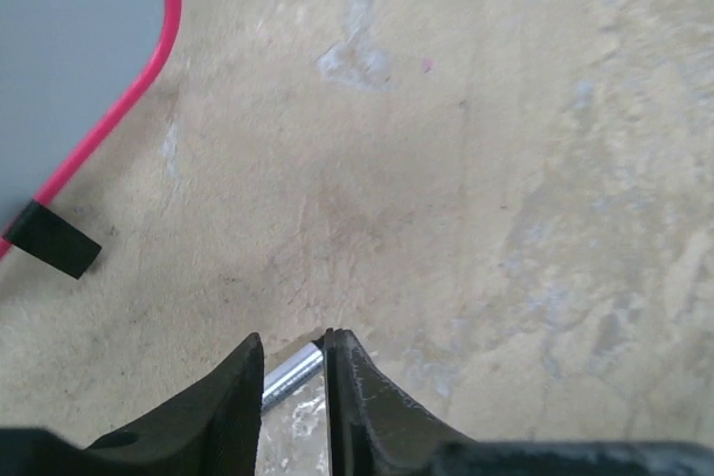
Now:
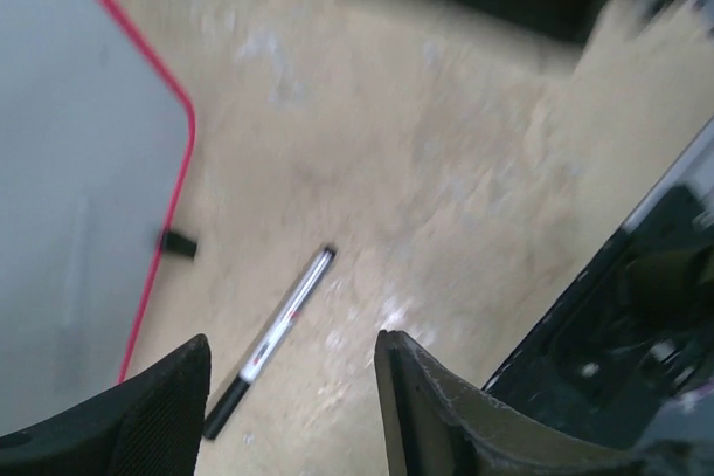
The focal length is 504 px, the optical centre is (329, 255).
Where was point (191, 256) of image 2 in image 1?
[79, 268]
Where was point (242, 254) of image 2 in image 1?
[177, 296]
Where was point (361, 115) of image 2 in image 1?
[456, 143]
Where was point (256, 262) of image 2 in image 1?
[196, 319]
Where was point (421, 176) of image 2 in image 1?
[511, 272]
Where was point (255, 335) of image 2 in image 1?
hidden
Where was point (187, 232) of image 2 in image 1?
[89, 222]
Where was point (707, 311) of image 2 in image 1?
moved
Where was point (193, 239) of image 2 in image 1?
[96, 237]
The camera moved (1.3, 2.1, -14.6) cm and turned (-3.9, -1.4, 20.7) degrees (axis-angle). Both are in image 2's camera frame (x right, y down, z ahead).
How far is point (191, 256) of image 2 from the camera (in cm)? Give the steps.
Match in image 1: (79, 268)
Lens distortion: small
Without the rotation = (79, 268) rotated by (3.9, 1.4, -20.7) degrees = (109, 318)
Disparity in x = 109 - 191 = -82 px
Pixels from centre = 109 - 329 = -220 px
Depth = (focal length * move right - pixels from centre * move ahead) / disparity = (504 * 1.3 - (-220) * (-14.6)) / (-82) = (655.2 - 3212) / (-82) = -2556.8 / (-82) = 31.2 cm
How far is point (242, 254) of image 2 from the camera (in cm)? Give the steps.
Match in image 1: (177, 296)
Lens distortion: small
Without the rotation = (177, 296) rotated by (3.9, 1.4, -20.7) degrees = (209, 310)
Disparity in y = 310 - 254 = 56 px
Pixels from centre = 310 - 255 = 55 px
Depth = (focal length * move down - pixels from centre * move ahead) / disparity = (504 * 2.1 - 55 * (-14.6)) / 56 = (1058.4 - (-803)) / 56 = 1861.4 / 56 = 33.2 cm
